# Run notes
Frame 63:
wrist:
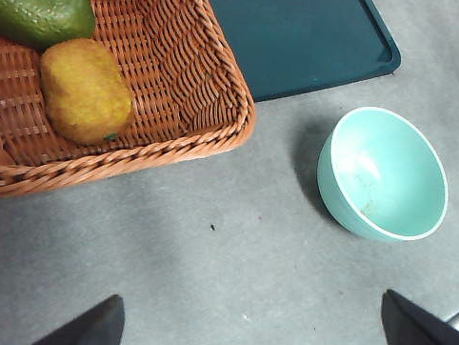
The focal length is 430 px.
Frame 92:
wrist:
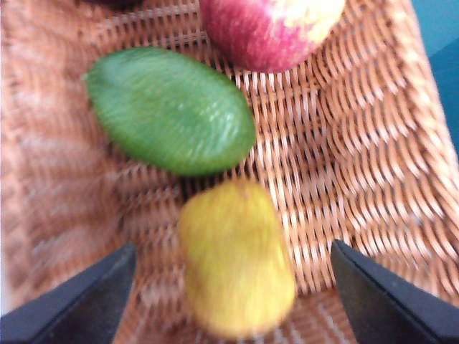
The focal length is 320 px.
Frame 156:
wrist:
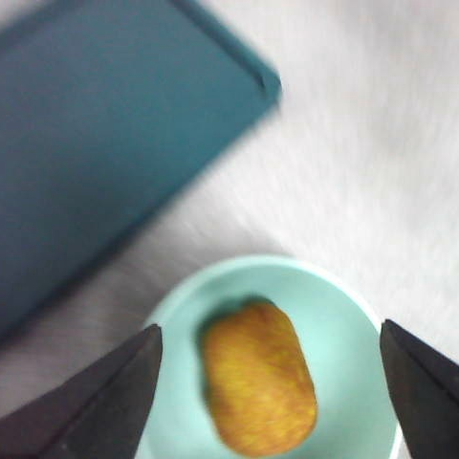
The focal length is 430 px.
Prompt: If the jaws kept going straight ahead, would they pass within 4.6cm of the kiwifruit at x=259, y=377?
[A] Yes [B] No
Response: B

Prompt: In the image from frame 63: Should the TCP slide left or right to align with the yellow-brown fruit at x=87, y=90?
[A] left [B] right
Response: A

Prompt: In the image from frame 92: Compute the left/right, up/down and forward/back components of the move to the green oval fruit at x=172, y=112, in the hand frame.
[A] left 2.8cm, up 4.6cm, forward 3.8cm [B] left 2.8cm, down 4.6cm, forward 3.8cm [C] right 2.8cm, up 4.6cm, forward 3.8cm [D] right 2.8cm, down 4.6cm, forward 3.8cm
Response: A

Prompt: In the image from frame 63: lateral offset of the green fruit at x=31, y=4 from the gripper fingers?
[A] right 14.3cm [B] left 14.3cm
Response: B

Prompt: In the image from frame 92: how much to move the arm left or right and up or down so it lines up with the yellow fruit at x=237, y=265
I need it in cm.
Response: Left 0.0cm, down 1.6cm

